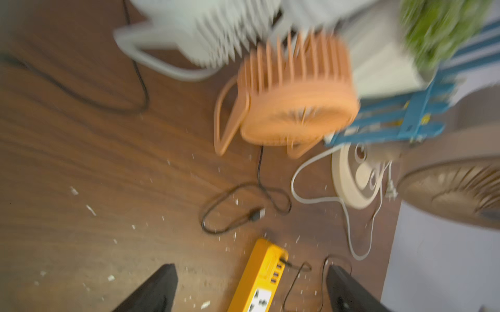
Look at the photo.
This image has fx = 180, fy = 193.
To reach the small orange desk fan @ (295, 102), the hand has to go right.
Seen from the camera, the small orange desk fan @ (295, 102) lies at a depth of 14.8 cm.
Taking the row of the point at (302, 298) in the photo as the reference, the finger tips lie above it.
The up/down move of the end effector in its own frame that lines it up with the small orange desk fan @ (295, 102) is 6.7 cm up.
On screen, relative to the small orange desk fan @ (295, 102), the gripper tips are lower.
